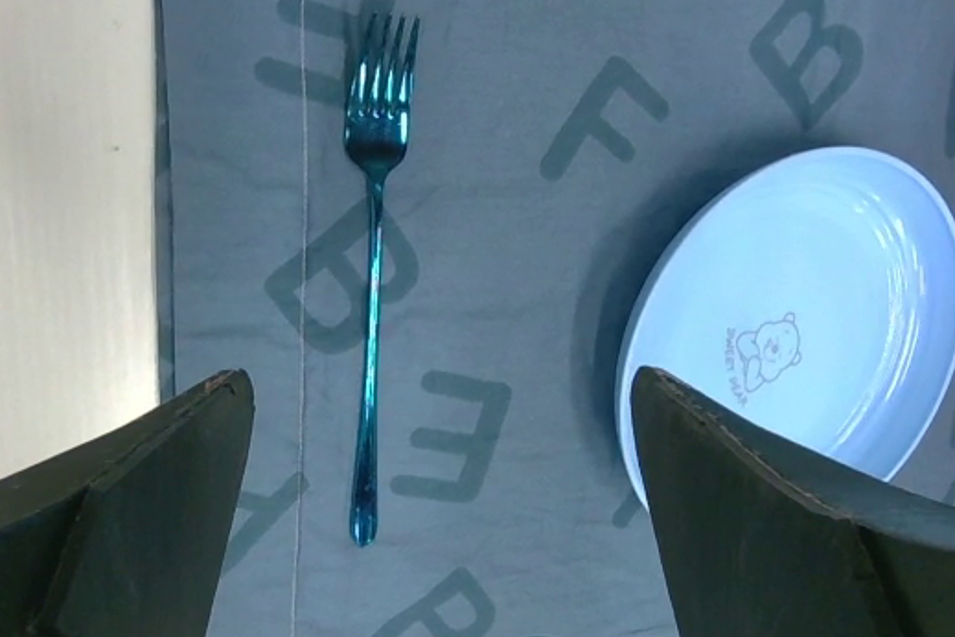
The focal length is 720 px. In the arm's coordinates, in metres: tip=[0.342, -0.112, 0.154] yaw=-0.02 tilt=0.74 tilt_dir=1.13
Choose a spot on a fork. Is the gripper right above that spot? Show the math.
Fork: at (372, 332)
Where the gripper would land: (321, 279)
Gap right in the image ≈ 0.018 m
Gap up in the image ≈ -0.023 m
Image right, in the arm's axes = (cos(yaw), sin(yaw)) = (cos(-0.02), sin(-0.02)) = (1.000, -0.020)
Image up, in the arm's axes = (-sin(yaw), cos(yaw)) = (0.020, 1.000)
Move = gap right × image right + gap up × image up = 0.018 × (1.000, -0.020) + (-0.023) × (0.020, 1.000) = (0.018, -0.023) m
Goal = tip + move = (0.342, -0.112) + (0.018, -0.023) = (0.360, -0.135) m
Distance to move = √(0.018² + (-0.023)²) = 0.029 m
Lined up (within 0.02 m)? 0.029 ≥ 0.02, so no
